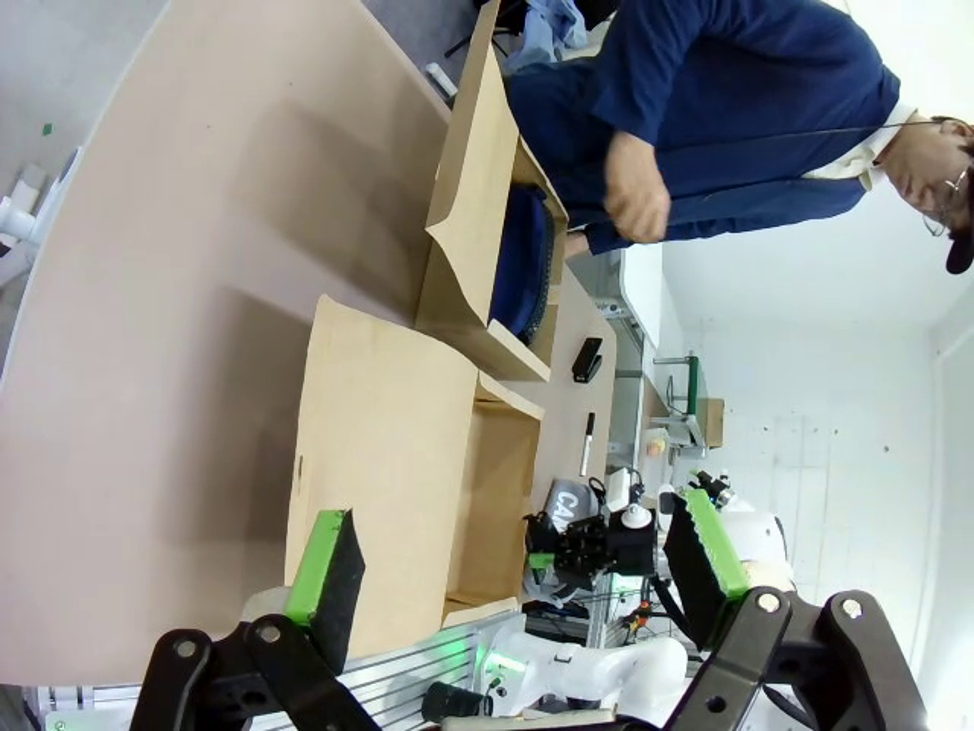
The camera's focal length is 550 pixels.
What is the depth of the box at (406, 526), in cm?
42.9
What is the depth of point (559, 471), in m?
0.974
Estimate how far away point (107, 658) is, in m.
0.259
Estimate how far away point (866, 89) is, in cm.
54.8
